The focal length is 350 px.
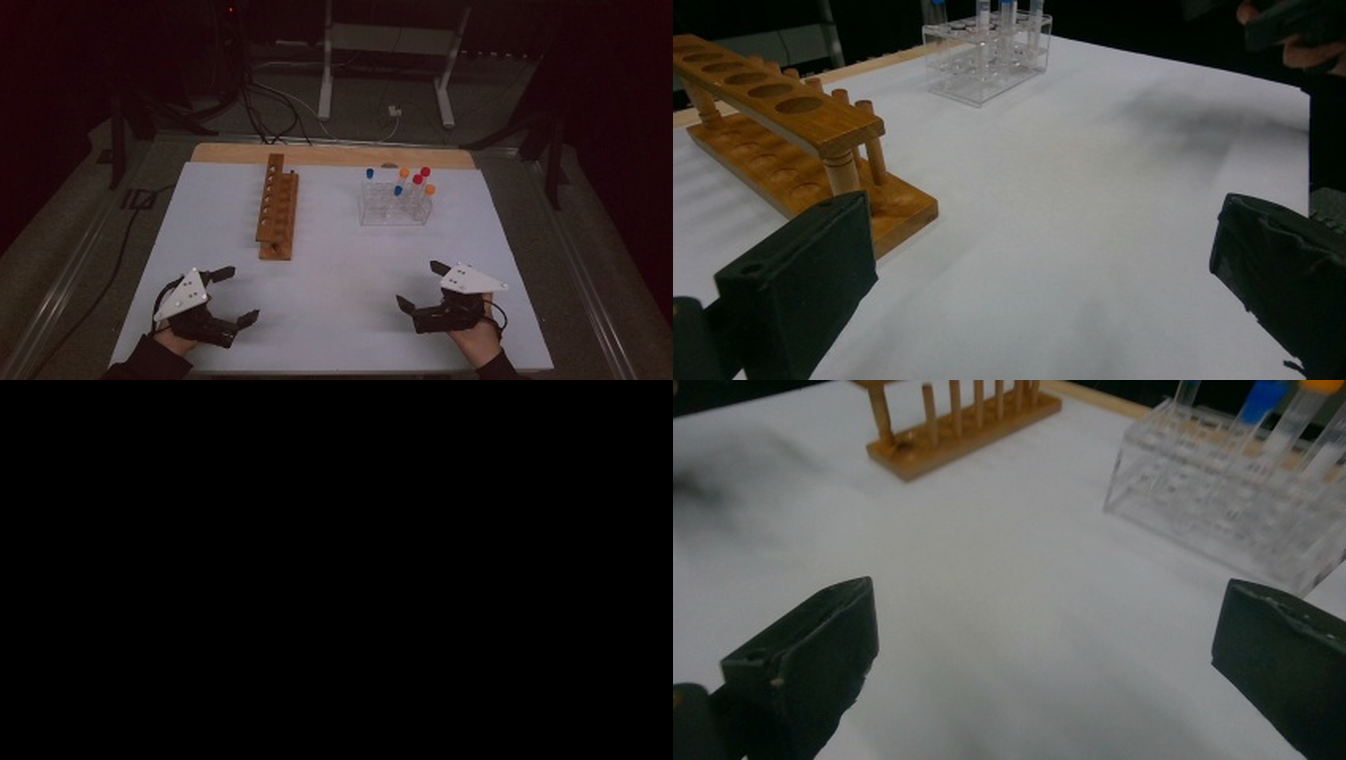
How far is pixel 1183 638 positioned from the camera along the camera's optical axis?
8.43 inches

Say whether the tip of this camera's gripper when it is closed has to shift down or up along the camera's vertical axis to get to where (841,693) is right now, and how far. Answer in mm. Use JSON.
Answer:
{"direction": "down", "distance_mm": 19}

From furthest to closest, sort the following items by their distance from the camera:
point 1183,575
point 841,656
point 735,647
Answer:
1. point 1183,575
2. point 735,647
3. point 841,656

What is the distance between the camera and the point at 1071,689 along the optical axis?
19.1 cm

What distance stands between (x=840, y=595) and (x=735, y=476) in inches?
14.01

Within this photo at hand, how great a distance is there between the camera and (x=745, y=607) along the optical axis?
0.739 feet

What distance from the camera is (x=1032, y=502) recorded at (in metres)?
0.310

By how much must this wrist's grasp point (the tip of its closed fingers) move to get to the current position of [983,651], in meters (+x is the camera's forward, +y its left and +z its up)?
(0.094, 0.024, -0.043)

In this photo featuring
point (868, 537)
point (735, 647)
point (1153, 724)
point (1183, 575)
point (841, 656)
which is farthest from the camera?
point (868, 537)

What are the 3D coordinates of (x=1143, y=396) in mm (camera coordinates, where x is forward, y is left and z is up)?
(1559, -612, 788)

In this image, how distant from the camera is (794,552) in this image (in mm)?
261

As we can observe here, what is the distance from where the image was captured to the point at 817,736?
0.062 metres

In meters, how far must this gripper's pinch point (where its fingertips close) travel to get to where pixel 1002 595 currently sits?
0.125

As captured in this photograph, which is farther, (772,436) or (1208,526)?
(772,436)

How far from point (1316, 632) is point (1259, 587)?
17 millimetres

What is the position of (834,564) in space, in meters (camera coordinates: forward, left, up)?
(0.254, 0.129, 0.004)

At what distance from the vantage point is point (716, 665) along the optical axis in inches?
7.71

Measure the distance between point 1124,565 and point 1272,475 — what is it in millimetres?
108

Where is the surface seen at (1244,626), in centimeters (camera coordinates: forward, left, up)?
(7.7, -5.3, -1.3)

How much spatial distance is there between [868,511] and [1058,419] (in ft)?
0.869

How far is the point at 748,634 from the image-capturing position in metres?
0.210

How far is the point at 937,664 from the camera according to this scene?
0.658 feet

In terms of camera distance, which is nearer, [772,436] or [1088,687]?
[1088,687]

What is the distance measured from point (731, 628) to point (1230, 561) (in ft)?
1.141

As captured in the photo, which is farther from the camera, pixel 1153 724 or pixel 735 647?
pixel 735 647

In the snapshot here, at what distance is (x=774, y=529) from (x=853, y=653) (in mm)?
265

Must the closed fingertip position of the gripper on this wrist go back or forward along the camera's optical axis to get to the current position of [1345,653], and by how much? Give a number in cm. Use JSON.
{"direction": "back", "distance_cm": 5.4}
